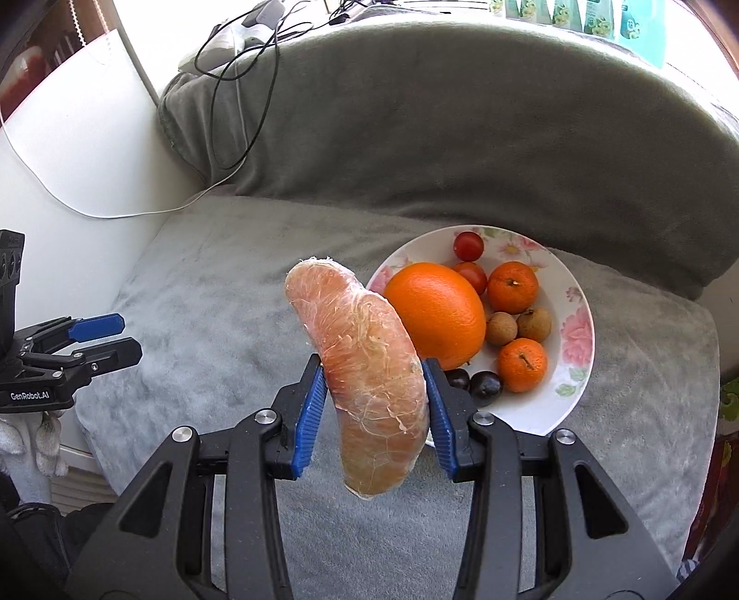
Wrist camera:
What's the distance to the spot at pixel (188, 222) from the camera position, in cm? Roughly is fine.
39 centimetres
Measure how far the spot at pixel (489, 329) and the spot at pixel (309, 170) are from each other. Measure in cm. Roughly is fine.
28 centimetres
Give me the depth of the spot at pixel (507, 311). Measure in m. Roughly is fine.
0.20 metres
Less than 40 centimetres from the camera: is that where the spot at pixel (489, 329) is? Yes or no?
yes
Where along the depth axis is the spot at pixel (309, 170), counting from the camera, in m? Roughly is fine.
0.33 metres
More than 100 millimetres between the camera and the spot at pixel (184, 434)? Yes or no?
no
